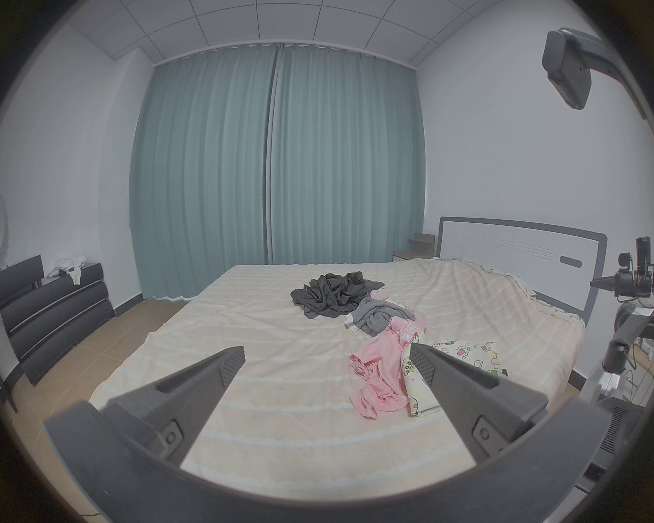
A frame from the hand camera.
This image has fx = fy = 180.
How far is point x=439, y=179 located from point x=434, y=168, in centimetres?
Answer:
17.0 centimetres or so.
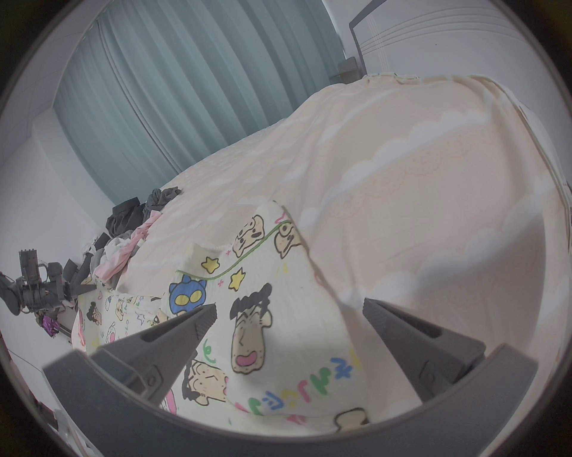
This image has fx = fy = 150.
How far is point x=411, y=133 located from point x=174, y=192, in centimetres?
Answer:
71.3 centimetres or so.
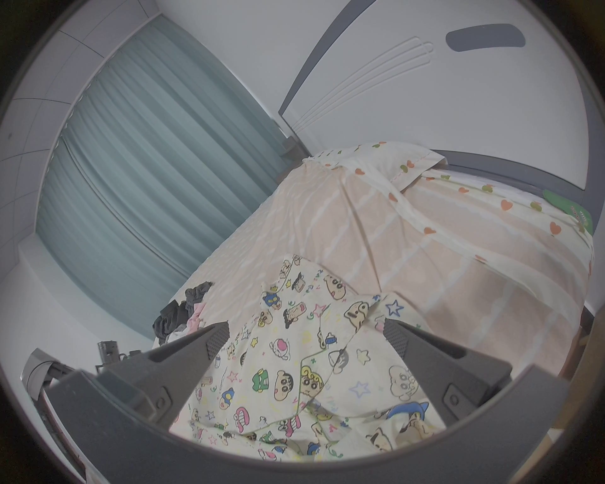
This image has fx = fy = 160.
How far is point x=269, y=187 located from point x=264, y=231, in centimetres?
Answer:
99.8 centimetres or so.
